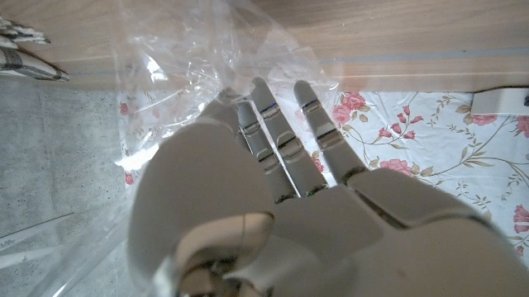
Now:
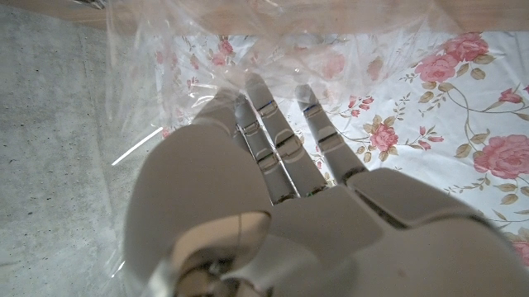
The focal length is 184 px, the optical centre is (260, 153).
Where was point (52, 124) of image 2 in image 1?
[0, 181]
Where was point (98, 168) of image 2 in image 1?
[50, 223]
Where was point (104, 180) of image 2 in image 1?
[56, 235]
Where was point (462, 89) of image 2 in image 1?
[357, 129]
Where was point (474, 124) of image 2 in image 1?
[369, 153]
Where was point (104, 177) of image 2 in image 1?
[56, 232]
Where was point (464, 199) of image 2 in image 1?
hidden
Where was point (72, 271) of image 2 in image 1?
out of view
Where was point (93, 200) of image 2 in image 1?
[41, 260]
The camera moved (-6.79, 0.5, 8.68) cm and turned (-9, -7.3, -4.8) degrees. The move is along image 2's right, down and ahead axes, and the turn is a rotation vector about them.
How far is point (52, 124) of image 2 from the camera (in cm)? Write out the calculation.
In image 1: (0, 181)
Lens distortion: small
Without the rotation = (0, 181) rotated by (9, 7.3, 4.8) degrees = (60, 132)
Parallax in x = 60 - 52 = 8 px, too small to triangulate
Depth ≈ 63.3 cm
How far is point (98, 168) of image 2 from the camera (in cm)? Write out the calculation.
In image 1: (50, 223)
Lens distortion: small, but non-square pixels can throw off triangulation
Depth ≈ 78.9 cm
